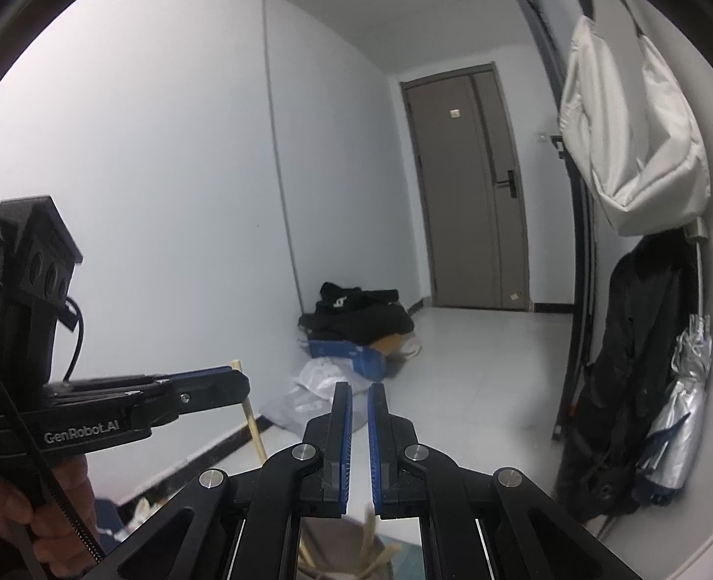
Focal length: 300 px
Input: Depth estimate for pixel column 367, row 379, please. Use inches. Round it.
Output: about 51 in
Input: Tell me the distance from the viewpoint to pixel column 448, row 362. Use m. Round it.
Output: about 1.58 m
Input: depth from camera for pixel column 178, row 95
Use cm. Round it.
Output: about 83 cm
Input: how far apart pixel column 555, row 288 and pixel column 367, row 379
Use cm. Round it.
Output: about 169 cm
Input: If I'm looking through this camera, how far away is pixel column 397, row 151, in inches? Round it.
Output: about 89 in
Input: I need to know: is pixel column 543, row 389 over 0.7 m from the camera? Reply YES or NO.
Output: YES
